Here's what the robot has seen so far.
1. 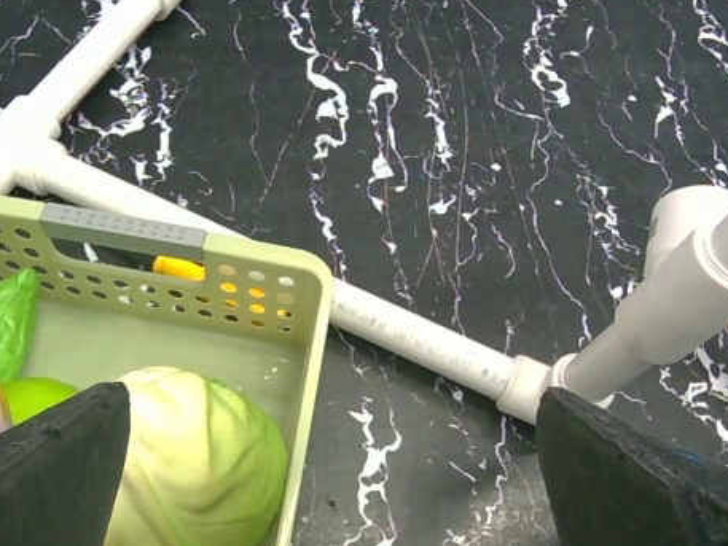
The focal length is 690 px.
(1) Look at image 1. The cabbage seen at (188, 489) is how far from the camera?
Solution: 0.227 metres
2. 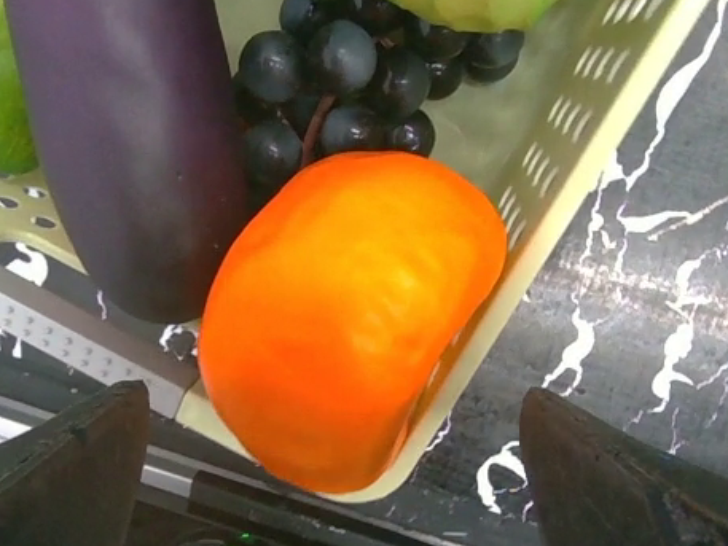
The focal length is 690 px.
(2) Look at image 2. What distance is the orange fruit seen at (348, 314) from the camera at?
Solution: 0.136 metres
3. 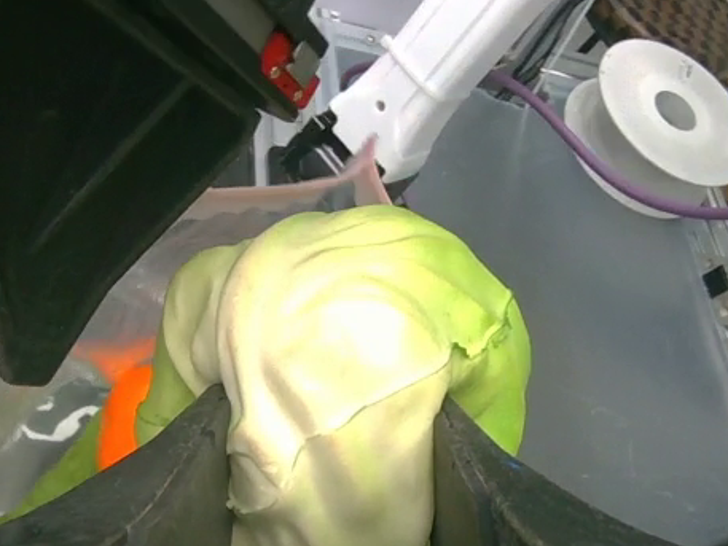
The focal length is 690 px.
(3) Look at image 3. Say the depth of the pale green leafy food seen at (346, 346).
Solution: 0.124 metres
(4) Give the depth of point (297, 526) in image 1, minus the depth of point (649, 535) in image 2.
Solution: 0.257 metres
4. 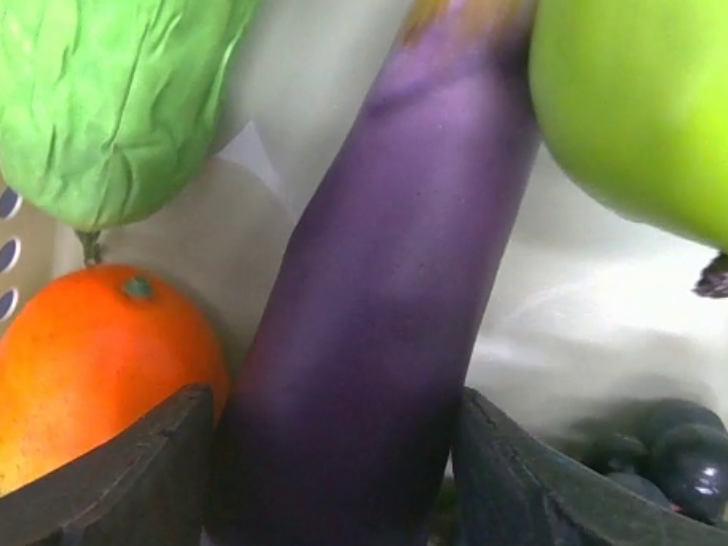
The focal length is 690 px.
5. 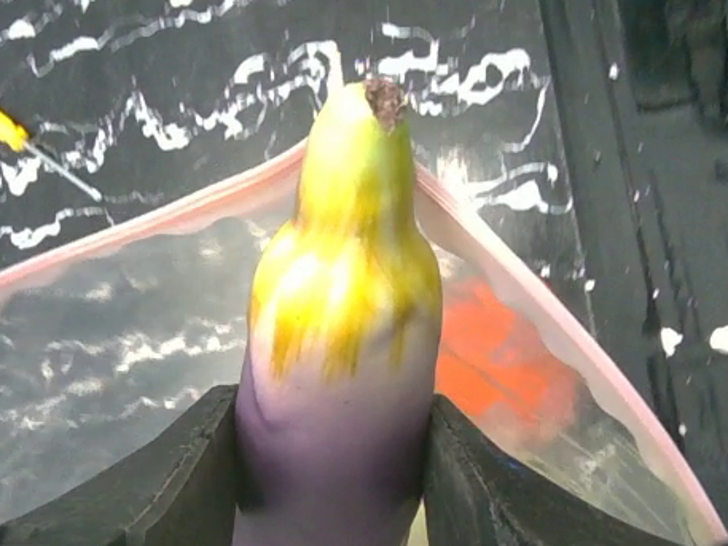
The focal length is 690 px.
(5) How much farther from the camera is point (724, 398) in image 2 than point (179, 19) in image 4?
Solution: 0.138 metres
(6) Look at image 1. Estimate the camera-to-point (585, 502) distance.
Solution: 0.120 metres
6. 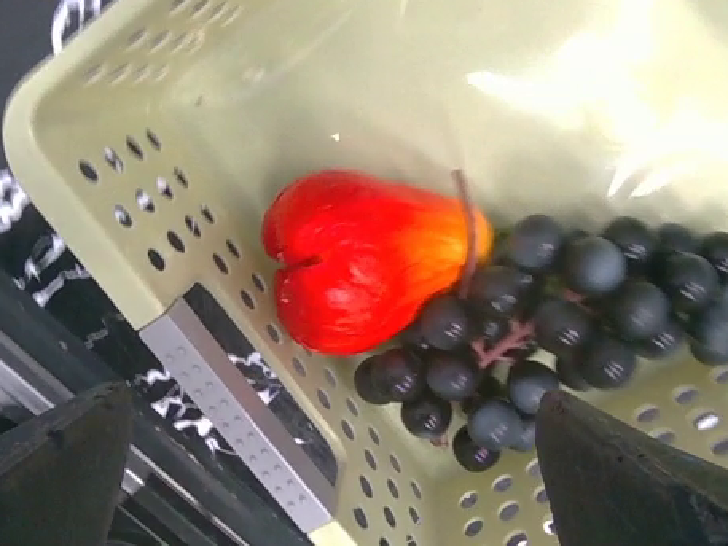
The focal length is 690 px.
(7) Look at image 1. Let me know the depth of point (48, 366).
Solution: 0.365 metres
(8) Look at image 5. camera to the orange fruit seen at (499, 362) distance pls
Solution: 0.372 metres
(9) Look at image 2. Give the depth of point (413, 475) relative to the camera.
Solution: 0.280 metres
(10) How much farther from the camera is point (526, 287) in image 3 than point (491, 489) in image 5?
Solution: 0.580 metres
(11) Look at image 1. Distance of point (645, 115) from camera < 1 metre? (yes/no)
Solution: yes
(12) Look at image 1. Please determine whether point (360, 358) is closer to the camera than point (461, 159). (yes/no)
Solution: yes
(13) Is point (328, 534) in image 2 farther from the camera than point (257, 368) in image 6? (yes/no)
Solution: yes
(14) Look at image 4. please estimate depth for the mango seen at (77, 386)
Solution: 0.138 metres
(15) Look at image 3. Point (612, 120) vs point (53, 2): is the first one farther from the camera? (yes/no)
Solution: yes
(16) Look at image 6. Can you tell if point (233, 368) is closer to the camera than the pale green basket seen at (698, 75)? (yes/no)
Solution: yes
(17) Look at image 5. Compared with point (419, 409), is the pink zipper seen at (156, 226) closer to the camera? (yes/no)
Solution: no
